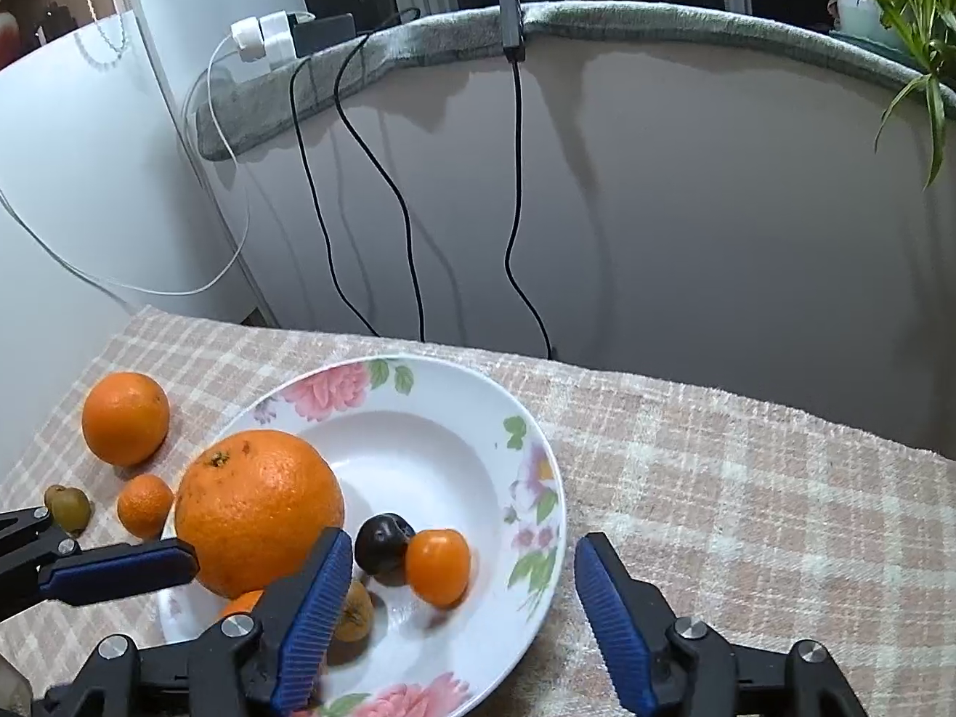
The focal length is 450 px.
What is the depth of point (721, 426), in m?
0.192
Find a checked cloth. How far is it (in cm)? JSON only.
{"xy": [747, 489], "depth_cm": 16.8}
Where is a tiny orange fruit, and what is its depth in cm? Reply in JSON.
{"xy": [439, 566], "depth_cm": 15.3}
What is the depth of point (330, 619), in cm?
9.6
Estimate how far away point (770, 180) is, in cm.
23.4
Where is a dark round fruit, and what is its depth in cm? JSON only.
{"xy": [384, 544], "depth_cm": 16.3}
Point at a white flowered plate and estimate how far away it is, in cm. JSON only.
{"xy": [533, 533], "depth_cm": 15.0}
